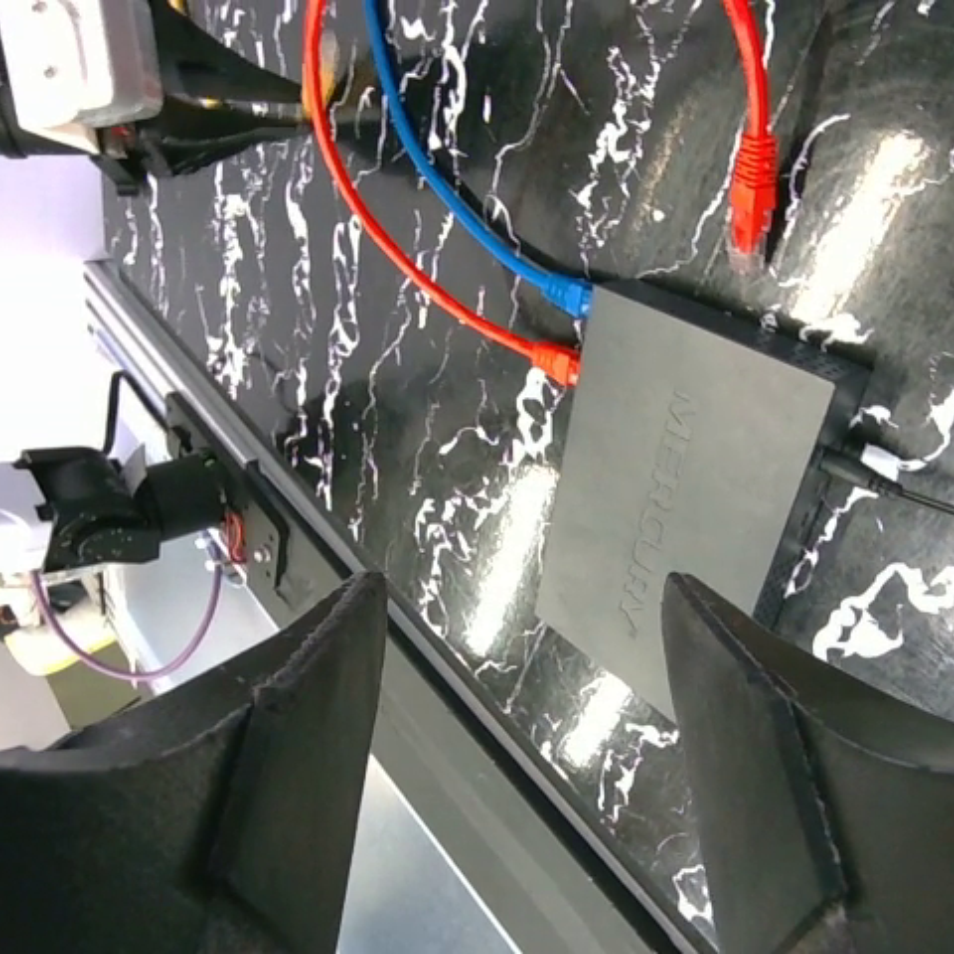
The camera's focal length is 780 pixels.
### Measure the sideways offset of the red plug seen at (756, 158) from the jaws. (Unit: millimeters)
right 72 millimeters

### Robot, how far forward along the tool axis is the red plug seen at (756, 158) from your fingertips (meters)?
0.150 meters

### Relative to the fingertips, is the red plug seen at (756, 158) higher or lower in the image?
higher

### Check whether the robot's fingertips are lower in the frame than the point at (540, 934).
no

